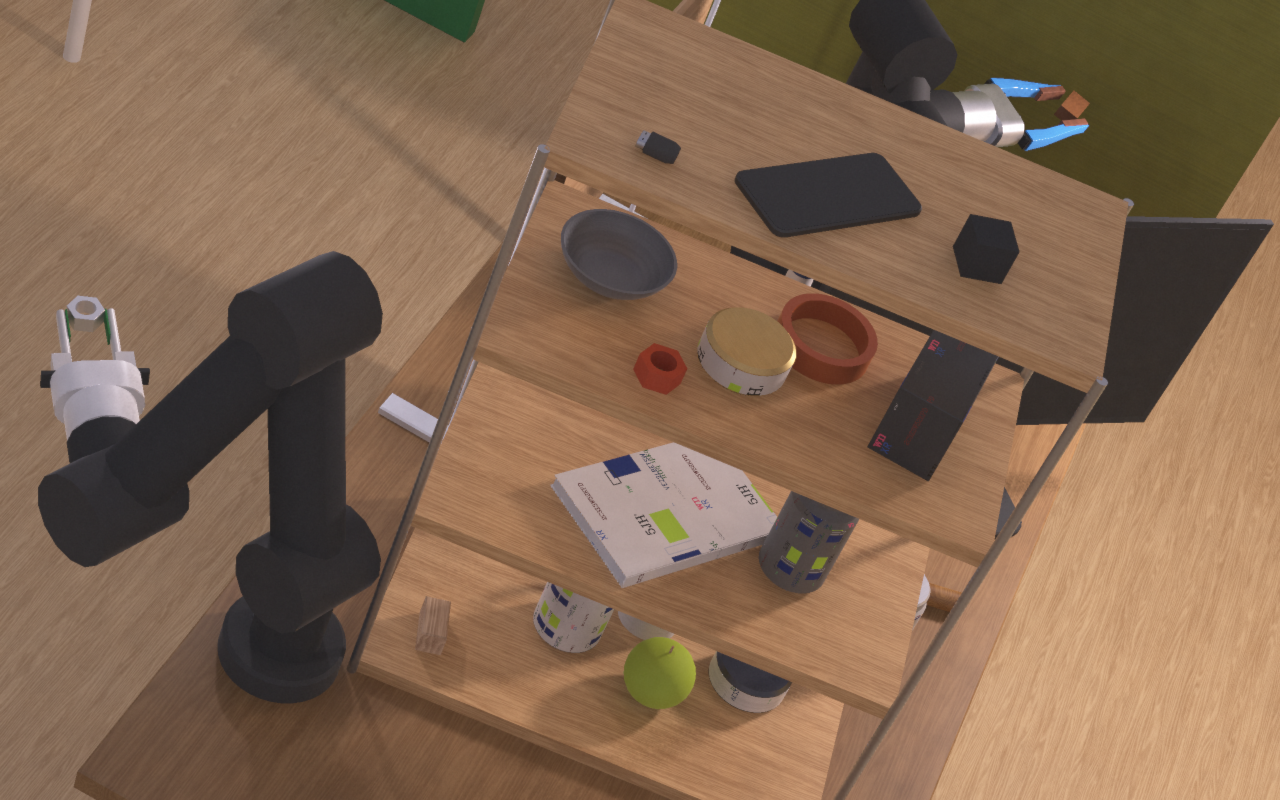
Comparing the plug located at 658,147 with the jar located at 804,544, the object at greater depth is the jar.
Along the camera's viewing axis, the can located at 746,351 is 7.1 feet out.
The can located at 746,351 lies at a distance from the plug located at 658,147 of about 0.8 feet.
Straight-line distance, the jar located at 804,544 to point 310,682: 1.6 feet.
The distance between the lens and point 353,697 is 7.9 feet.
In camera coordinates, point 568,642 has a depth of 8.1 feet.
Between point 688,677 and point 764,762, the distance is 0.4 feet.
